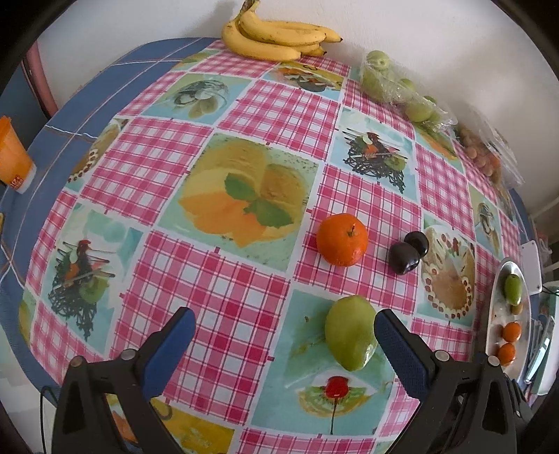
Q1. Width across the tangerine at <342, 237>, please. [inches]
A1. around 1.5 in

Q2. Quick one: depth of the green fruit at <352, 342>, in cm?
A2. around 12.1 cm

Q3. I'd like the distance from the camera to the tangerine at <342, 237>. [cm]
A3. around 14.3 cm

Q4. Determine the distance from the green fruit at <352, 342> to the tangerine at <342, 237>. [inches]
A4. around 2.8 in

